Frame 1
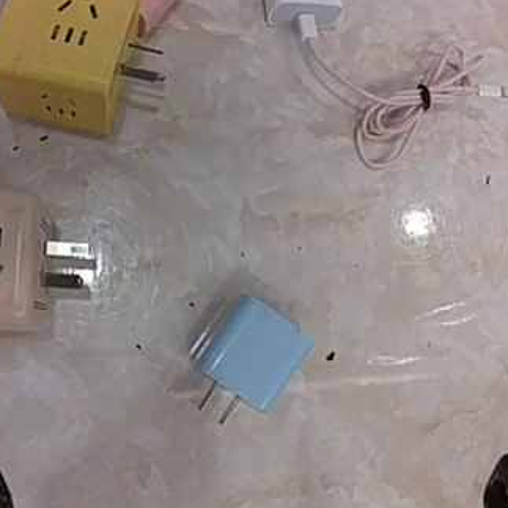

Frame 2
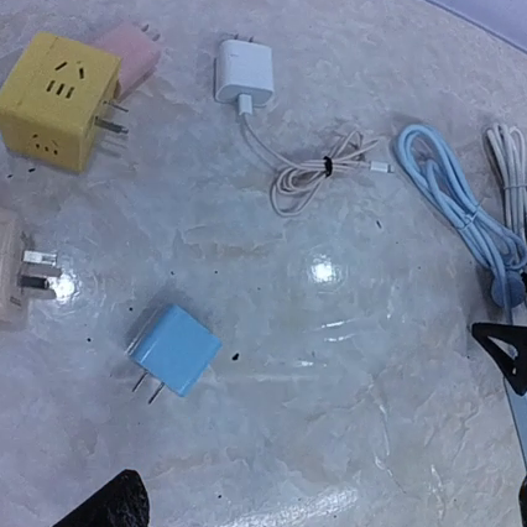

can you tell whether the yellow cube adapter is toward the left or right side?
left

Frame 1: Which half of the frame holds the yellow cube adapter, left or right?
left

